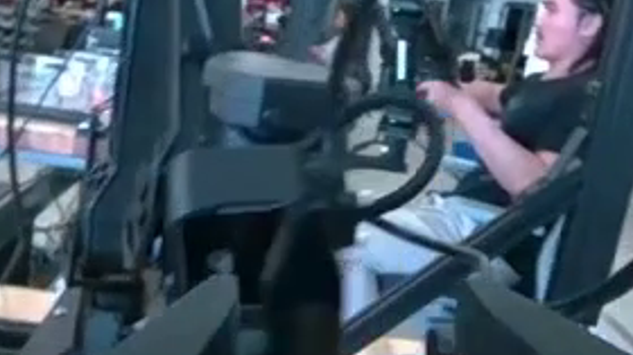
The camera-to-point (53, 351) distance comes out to 569 mm.
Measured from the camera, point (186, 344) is 80 mm away.
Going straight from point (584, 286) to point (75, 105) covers 1437 mm.
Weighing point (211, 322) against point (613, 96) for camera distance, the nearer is point (211, 322).
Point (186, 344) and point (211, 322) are 8 mm apart.
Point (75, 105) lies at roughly 1741 mm from the camera.
